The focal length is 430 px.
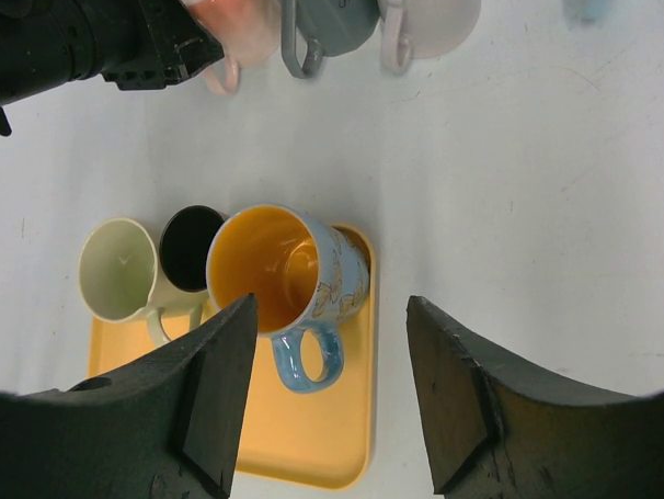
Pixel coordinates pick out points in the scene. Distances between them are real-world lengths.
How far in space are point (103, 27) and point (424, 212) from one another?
0.27m

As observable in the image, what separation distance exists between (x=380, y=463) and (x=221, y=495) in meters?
0.28

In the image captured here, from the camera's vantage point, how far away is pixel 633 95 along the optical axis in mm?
317

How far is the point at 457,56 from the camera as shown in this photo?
36.9 centimetres

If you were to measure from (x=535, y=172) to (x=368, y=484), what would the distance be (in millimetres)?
285

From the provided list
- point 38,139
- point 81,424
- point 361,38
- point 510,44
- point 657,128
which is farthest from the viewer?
point 38,139

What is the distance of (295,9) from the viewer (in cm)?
34.2

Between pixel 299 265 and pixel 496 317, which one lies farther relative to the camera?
pixel 299 265

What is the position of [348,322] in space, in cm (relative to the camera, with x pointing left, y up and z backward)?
(-1.5, -6.3, -36.8)

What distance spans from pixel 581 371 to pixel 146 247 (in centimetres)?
37.4

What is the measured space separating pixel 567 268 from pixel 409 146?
0.16 metres

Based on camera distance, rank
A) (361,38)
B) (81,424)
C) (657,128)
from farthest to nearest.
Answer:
(361,38)
(657,128)
(81,424)

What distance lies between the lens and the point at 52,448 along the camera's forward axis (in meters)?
0.05

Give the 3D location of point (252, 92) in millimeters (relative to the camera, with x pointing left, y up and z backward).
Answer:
(81, 159, -438)

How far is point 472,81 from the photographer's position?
0.36 metres

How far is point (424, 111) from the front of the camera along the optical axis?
1.221 feet

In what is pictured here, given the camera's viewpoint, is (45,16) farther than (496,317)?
No

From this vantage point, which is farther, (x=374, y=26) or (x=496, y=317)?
(x=374, y=26)

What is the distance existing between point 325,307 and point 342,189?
14.3 centimetres

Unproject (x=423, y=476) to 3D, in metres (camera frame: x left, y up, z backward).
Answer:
(-0.072, -0.180, -0.333)

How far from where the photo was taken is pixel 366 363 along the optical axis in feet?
1.18

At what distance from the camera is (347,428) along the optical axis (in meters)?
0.36

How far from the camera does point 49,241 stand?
0.51 metres
